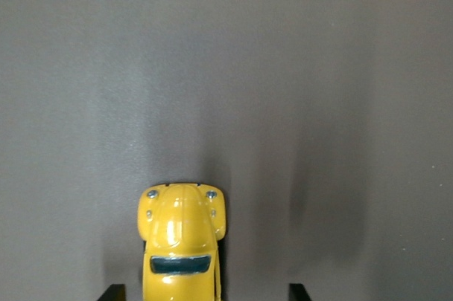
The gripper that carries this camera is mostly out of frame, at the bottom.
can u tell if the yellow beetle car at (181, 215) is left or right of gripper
Left.
